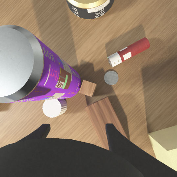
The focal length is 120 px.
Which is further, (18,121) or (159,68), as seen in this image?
(18,121)

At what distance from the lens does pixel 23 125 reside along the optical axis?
0.22 metres

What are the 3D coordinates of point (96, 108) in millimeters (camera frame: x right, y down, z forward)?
(11, 29, 174)

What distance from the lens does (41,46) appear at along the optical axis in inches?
3.22

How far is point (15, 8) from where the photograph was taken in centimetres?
23.3

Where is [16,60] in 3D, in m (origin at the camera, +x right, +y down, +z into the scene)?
(-0.045, -0.017, 0.077)

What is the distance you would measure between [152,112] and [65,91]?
142mm

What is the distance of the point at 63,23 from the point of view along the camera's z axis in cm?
21.8

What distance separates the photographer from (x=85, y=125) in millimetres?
202

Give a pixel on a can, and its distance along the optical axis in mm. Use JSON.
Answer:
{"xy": [20, 67], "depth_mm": 76}

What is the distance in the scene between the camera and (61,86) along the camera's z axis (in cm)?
12.0

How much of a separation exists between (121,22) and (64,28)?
0.330ft

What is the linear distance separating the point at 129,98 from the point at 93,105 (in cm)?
6.5

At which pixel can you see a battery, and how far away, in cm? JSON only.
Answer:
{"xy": [128, 52], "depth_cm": 18.2}

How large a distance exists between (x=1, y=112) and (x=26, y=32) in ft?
0.67

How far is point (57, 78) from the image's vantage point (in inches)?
4.10

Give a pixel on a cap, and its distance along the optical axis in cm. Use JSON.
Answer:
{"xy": [54, 107], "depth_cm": 18.2}

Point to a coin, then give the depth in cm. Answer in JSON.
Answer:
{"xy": [111, 77], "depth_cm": 19.9}

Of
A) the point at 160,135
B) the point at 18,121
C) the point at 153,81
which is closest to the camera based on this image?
the point at 160,135

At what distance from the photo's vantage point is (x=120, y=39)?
0.20 meters

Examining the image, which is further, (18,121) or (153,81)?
(18,121)

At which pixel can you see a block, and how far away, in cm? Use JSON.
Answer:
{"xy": [88, 88], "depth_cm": 18.4}
